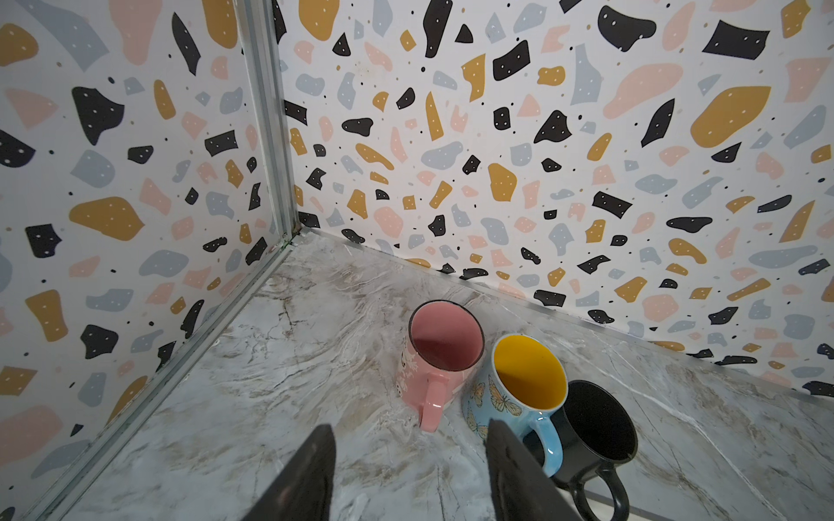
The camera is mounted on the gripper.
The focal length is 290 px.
1. how wide would u say the pink mug at (444, 342) is
(A) 14.1 cm
(B) 7.3 cm
(B) 7.3 cm
2. What is the length of the pink mug at (444, 342) at its widest or tallest, whichever is longer?
(A) 8.8 cm
(B) 13.1 cm
(B) 13.1 cm
3. depth from camera for the pink mug at (444, 342)
(A) 38.0 cm
(B) 23.0 cm
(A) 38.0 cm
4. How far is the black mug at (592, 422) from where the picture was taken?
(A) 19.9 cm
(B) 35.1 cm
(B) 35.1 cm
